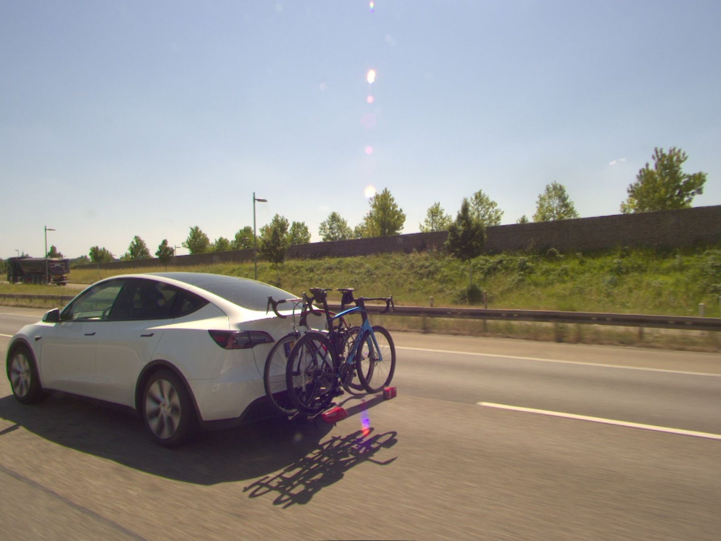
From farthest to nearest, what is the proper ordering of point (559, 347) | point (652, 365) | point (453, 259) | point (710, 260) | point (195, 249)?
point (195, 249), point (453, 259), point (710, 260), point (559, 347), point (652, 365)

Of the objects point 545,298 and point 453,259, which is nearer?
point 545,298

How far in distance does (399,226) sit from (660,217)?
20627 mm

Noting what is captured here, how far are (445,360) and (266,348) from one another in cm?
582

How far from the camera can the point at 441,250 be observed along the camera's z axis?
3531 cm

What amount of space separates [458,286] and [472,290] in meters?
1.95

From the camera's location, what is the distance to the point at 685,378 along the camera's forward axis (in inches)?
286

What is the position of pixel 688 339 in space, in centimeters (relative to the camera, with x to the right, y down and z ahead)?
(887, 180, 1186)

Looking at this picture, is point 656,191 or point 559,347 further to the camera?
point 656,191

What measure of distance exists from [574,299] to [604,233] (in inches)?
239

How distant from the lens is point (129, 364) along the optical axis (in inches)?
173

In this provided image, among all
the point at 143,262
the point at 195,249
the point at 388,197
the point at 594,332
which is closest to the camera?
the point at 594,332

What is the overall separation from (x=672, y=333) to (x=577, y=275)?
48.0 feet

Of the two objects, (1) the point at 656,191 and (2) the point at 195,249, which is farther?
(2) the point at 195,249

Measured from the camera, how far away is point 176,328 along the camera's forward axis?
4.21 metres

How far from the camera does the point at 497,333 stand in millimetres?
12499

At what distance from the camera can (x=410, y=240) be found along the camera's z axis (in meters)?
37.6

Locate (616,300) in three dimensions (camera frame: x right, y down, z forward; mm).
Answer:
(13377, 1477, 23033)

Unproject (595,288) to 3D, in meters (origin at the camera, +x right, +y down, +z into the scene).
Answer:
(12.99, 0.94, 24.40)

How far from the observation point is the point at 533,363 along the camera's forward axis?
8401 millimetres

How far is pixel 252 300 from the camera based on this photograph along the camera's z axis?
12.9ft

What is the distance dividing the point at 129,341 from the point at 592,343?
10525 mm

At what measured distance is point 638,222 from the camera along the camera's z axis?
26.3 metres
